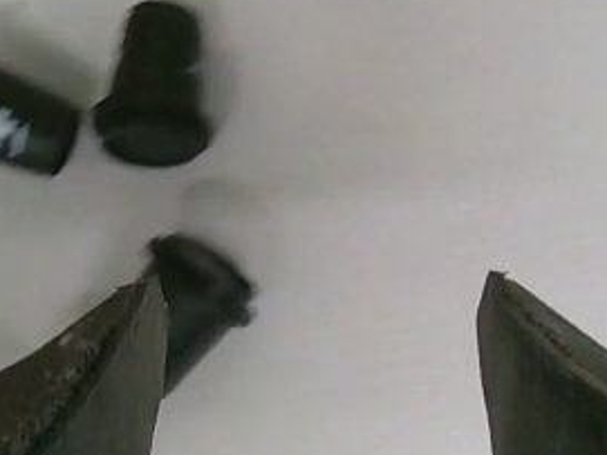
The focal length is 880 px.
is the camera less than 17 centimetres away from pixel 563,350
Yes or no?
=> Yes
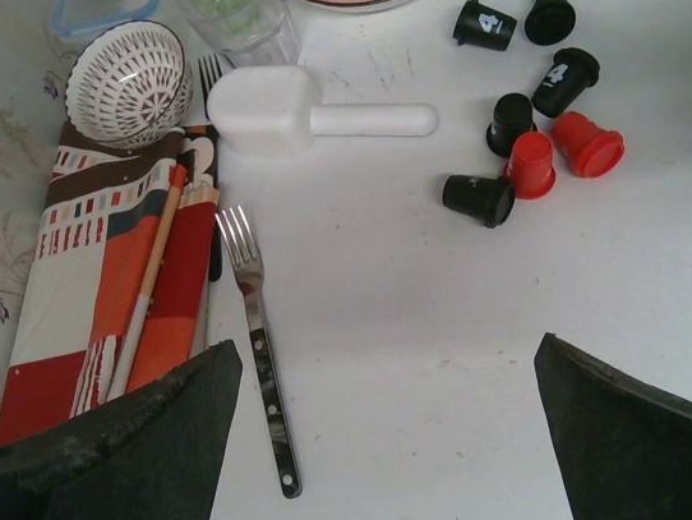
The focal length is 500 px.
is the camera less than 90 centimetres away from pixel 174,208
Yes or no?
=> Yes
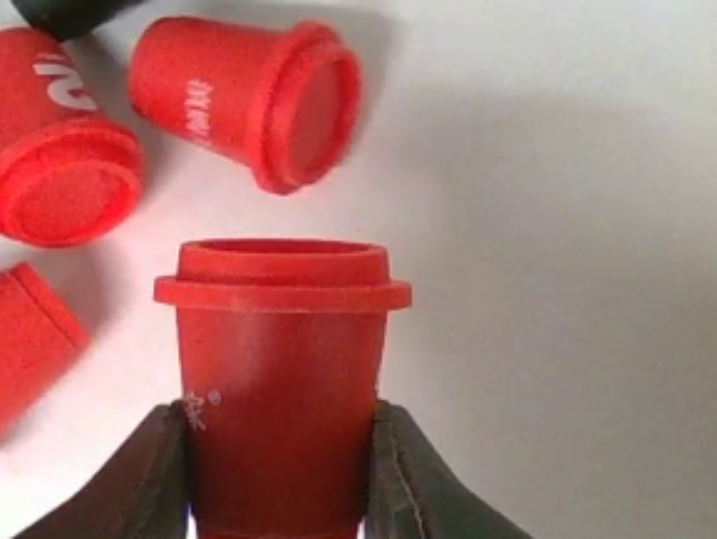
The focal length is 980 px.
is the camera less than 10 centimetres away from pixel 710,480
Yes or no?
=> No
